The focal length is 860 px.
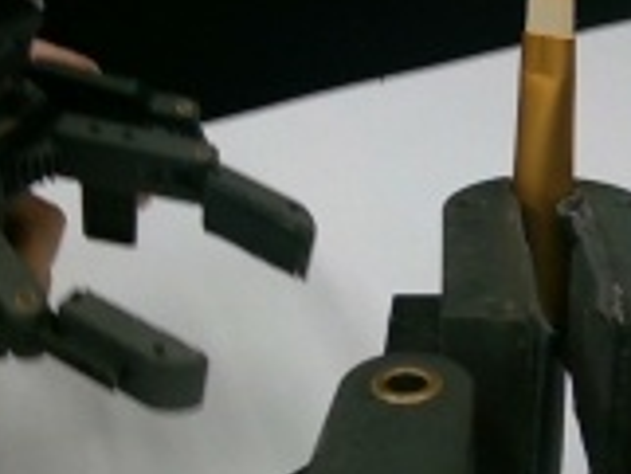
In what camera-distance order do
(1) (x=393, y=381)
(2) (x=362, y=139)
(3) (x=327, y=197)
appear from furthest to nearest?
1. (2) (x=362, y=139)
2. (3) (x=327, y=197)
3. (1) (x=393, y=381)

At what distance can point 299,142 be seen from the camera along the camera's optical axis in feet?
1.732

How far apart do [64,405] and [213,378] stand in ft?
0.202

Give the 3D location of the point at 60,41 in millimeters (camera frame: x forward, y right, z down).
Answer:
(1179, -325, -259)

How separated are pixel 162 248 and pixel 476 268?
1.293 ft

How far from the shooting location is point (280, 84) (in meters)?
1.323

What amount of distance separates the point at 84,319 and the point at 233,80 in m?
1.102

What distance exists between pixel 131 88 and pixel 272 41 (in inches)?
40.37

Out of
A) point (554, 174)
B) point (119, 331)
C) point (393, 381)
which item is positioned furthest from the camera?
point (119, 331)

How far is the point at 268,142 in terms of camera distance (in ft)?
1.747

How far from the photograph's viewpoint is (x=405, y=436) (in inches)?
2.42

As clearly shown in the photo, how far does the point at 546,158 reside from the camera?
0.294 ft

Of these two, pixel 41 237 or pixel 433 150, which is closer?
pixel 41 237

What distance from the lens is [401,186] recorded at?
1.565ft

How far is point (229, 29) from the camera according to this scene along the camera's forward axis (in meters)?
1.248

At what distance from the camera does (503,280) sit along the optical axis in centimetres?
7.7

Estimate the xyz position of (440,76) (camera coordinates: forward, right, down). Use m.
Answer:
(0.572, 0.086, -0.110)

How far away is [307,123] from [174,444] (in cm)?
24.6

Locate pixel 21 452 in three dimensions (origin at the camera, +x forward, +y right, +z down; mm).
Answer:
(369, -114, 85)

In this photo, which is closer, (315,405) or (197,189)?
(197,189)

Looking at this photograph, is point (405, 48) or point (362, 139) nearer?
point (362, 139)

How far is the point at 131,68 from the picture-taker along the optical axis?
123.3 centimetres

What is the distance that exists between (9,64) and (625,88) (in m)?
0.399
